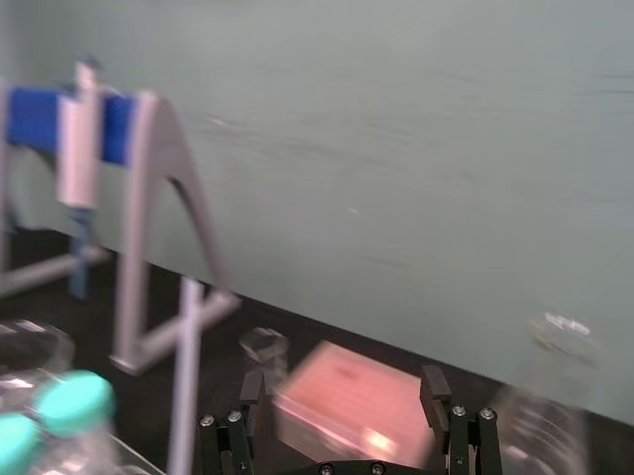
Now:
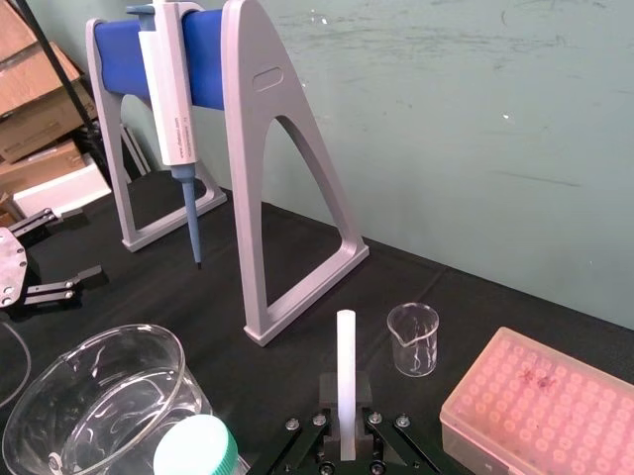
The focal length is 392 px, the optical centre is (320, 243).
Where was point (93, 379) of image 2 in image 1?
out of view
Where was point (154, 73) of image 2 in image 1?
[71, 132]
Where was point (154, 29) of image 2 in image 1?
[77, 97]
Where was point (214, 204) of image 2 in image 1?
[97, 262]
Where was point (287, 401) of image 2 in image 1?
[153, 417]
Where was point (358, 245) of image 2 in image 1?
[231, 298]
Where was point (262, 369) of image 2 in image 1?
[130, 394]
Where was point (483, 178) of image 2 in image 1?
[339, 257]
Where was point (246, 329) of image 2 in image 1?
[116, 359]
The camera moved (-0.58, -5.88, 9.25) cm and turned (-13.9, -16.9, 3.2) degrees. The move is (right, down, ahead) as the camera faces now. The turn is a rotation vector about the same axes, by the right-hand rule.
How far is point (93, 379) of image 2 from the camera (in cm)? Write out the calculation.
In image 1: out of view, so can't triangulate
Depth ≈ 24.7 cm
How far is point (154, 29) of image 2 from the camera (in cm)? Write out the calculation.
In image 1: (77, 97)
Lens distortion: small
Corrected for the turn = (77, 97) rotated by (13.9, 16.9, -3.2) degrees = (188, 16)
Disparity in x = 188 − 154 = 34 px
Pixels from centre = 188 − 320 = -132 px
Depth = (focal length × move right − pixels from centre × move ahead) ÷ disparity = (392 × (-0.58) − (-132) × 9.25) ÷ 34 = (-227.36 − (-1221)) ÷ 34 = 993.64 ÷ 34 = 29.2 cm
